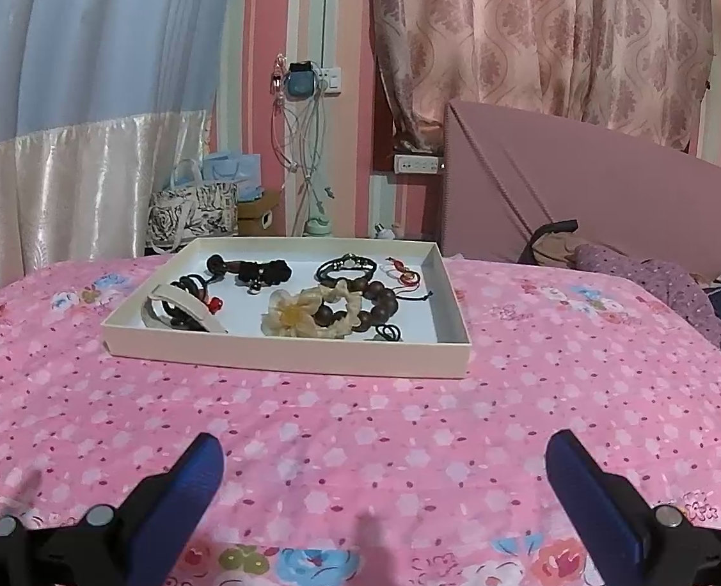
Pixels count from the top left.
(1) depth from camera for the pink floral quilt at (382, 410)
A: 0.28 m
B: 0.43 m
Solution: A: 0.28 m
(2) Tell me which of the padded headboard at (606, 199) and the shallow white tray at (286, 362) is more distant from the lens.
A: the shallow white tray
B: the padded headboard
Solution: B: the padded headboard
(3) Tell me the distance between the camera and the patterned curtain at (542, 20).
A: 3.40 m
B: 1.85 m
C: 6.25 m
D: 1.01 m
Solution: D: 1.01 m
